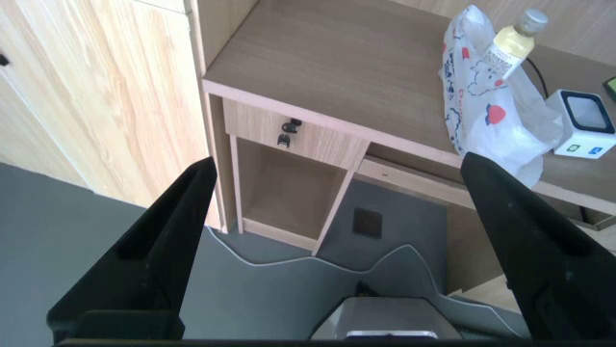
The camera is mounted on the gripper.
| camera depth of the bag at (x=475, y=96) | 47 centimeters |
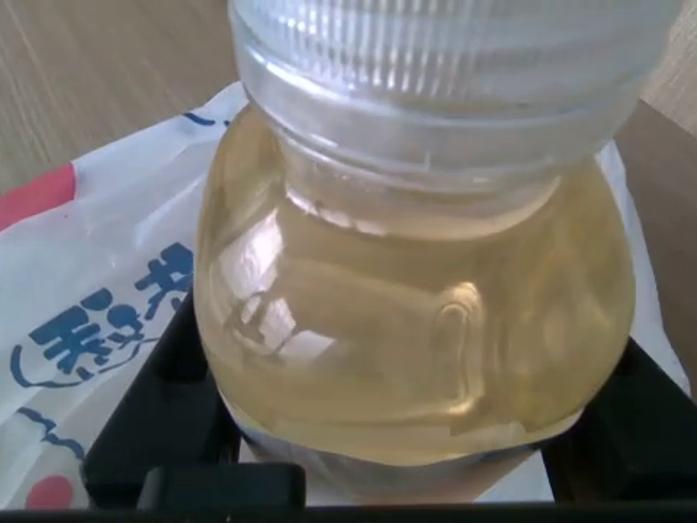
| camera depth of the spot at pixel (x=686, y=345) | 25 centimeters |
